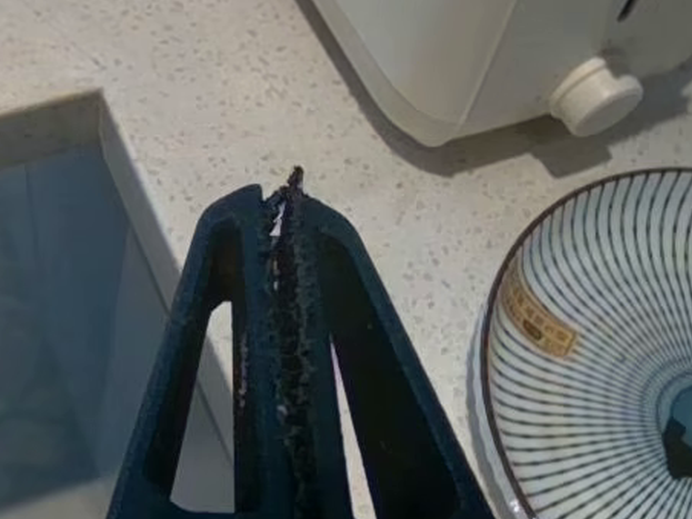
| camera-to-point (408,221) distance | 393 millimetres |
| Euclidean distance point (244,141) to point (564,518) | 183 millimetres |
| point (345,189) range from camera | 394 millimetres |
